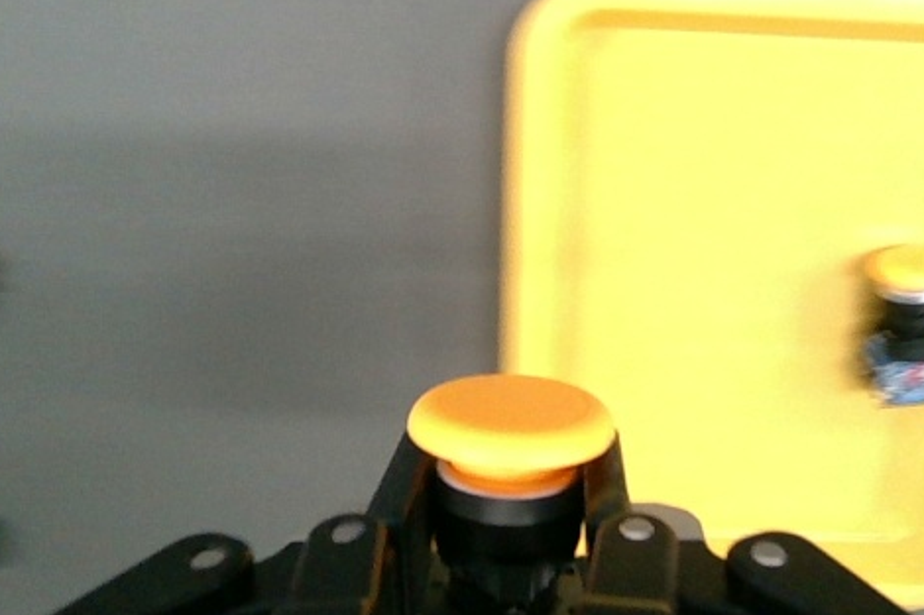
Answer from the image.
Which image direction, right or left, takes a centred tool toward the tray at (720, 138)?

right

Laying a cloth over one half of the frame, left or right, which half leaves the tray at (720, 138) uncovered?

left

